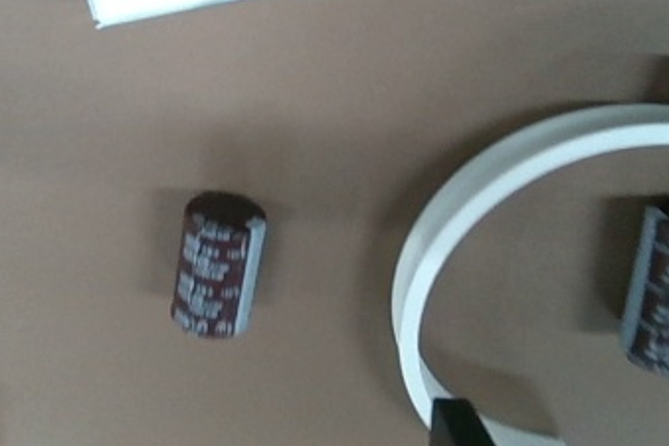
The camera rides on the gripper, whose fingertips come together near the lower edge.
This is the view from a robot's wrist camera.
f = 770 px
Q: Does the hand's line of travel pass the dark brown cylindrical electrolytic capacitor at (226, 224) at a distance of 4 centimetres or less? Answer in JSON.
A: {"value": true}
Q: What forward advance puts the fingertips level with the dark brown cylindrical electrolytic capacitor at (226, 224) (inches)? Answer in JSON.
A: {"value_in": 4.2}
